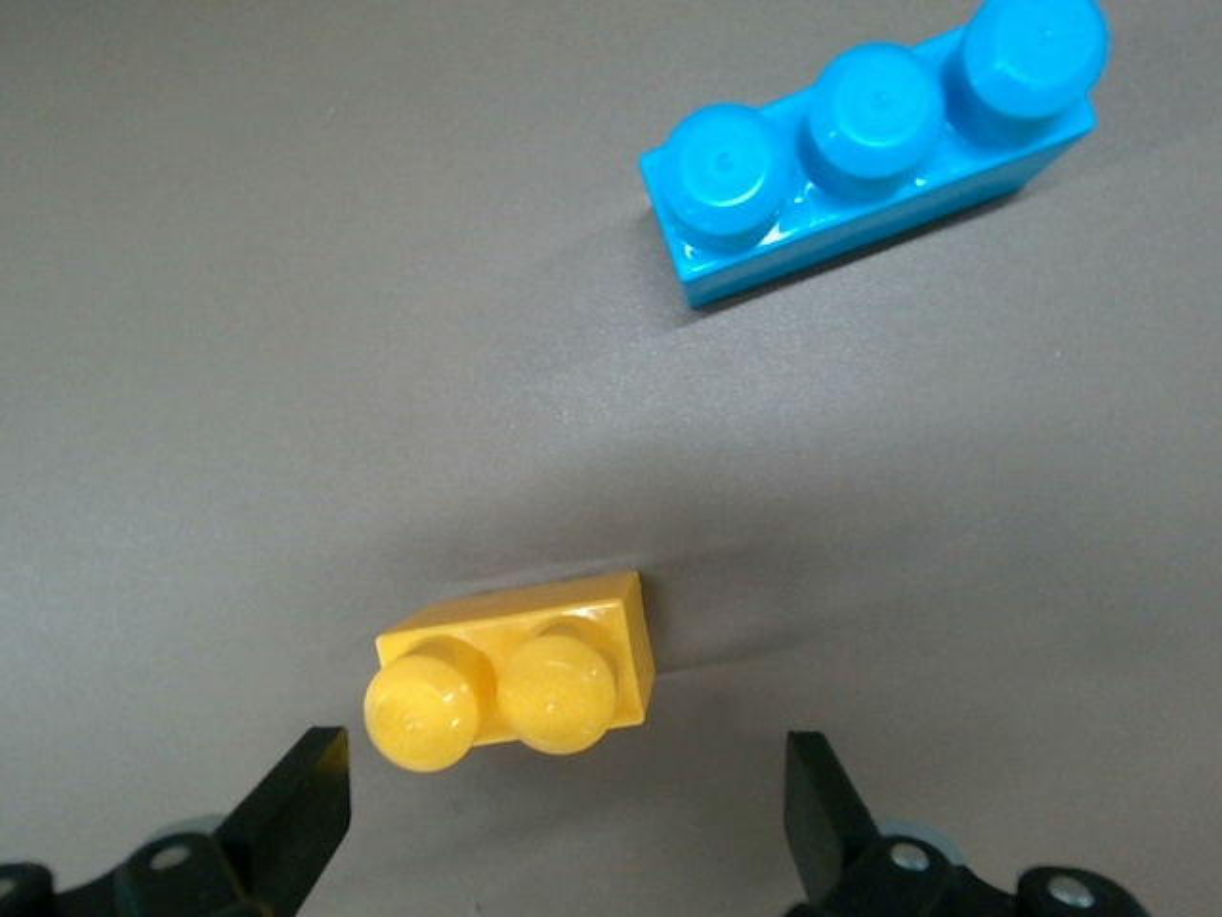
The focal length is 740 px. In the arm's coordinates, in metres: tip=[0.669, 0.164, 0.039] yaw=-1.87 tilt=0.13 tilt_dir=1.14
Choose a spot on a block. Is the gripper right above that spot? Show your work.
Block: pixel (512, 675)
Spot straight below the gripper: (570, 746)
Offset right in the image ≈ -0.011 m
Offset up in the image ≈ 0.019 m
Image right, in the arm's axes = (cos(yaw), sin(yaw)) = (cos(-1.87), sin(-1.87)) = (-0.295, -0.956)
Image up, in the arm's axes = (-sin(yaw), cos(yaw)) = (0.956, -0.295)
Move = offset right · image right + offset up · image up = -0.011 · (-0.295, -0.956) + 0.019 · (0.956, -0.295) = (0.021, 0.005) m
New position = tip + move = (0.669, 0.164) + (0.021, 0.005) = (0.690, 0.169) m
Length of the move = √(0.021² + 0.005²) = 0.022 m
Lined up (within 0.02 m)? 0.022 ≥ 0.02, so no
